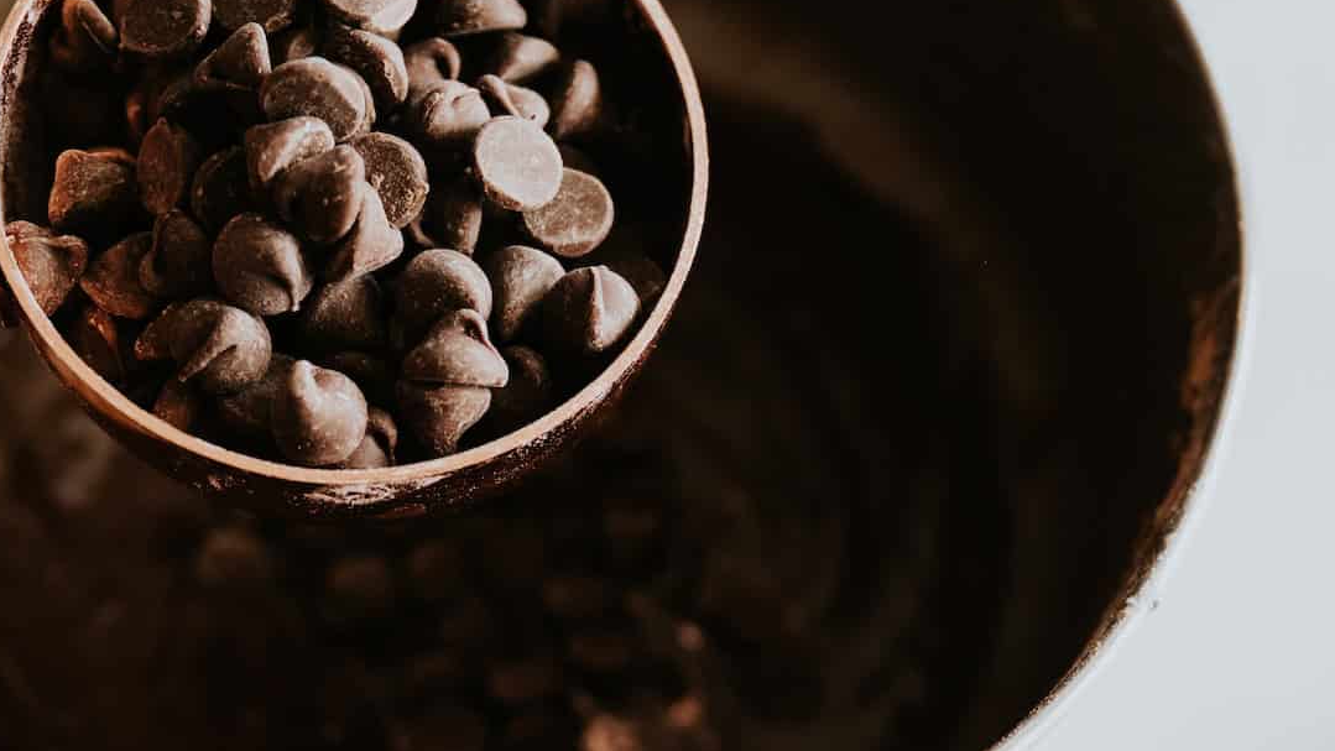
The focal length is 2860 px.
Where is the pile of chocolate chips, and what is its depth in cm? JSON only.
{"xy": [340, 182], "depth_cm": 33.7}
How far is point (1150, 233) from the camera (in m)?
0.404
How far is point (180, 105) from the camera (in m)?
0.354
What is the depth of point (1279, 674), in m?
0.436
